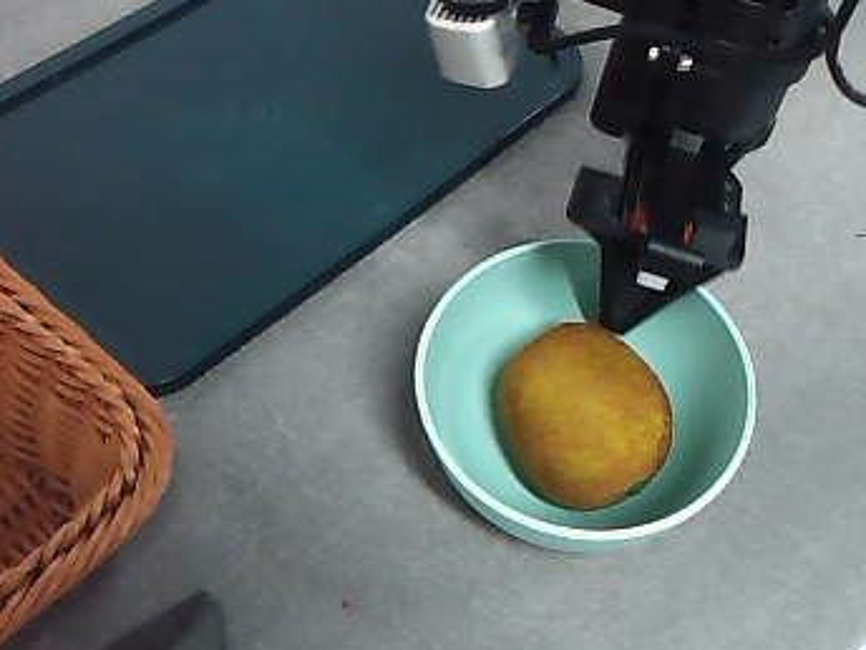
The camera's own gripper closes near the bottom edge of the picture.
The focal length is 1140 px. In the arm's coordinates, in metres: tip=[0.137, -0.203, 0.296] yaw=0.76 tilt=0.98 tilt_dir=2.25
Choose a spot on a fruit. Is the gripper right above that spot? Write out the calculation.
Fruit: pixel (580, 414)
Going straight down, the gripper lands: below the picture
Offset right in the picture ≈ 0.017 m
Offset up in the picture ≈ 0.170 m
Picture right, in the arm's axes = (cos(yaw), sin(yaw)) = (cos(0.76), sin(0.76)) = (0.725, 0.689)
Picture up, in the arm's axes = (-sin(yaw), cos(yaw)) = (-0.689, 0.725)
Move = offset right · picture right + offset up · picture up = 0.017 · (0.725, 0.689) + 0.170 · (-0.689, 0.725) = (-0.105, 0.135) m
Target = tip + move = (0.137, -0.203) + (-0.105, 0.135) = (0.032, -0.068) m
Distance to move = √((-0.105)² + 0.135²) = 0.171 m
Lined up (within 0.02 m)? 0.171 ≥ 0.02, so no
